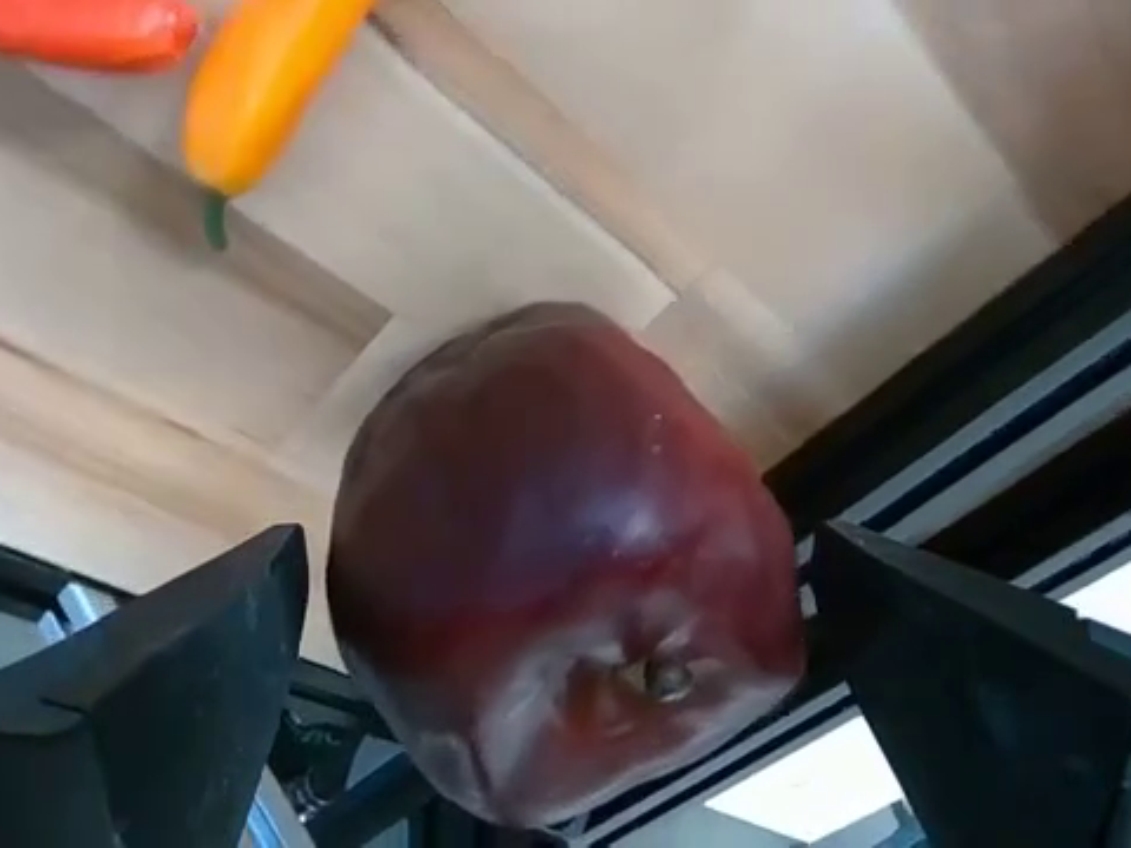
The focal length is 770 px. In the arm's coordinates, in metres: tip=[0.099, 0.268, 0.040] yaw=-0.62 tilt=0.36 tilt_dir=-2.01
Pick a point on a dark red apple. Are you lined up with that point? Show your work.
Dark red apple: pixel (557, 587)
Going straight down, the gripper lands at: (577, 556)
Error right in the picture ≈ -0.006 m
Error up in the picture ≈ 0.012 m, after correcting for the viewing angle (in raw pixels, the point is below the landing spot)
Picture right, in the arm's axes = (cos(yaw), sin(yaw)) = (cos(-0.62), sin(-0.62)) = (0.814, -0.581)
Picture up, in the arm's axes = (-sin(yaw), cos(yaw)) = (0.581, 0.814)
Move = error right * picture right + error up * picture up = -0.006 * (0.814, -0.581) + 0.012 * (0.581, 0.814) = (0.002, 0.013) m
New position = tip + move = (0.099, 0.268) + (0.002, 0.013) = (0.101, 0.281) m
Distance to move = sqrt(0.002^2 + 0.013^2) = 0.013 m
Lined up (within 0.02 m)? 0.013 < 0.02, so yes
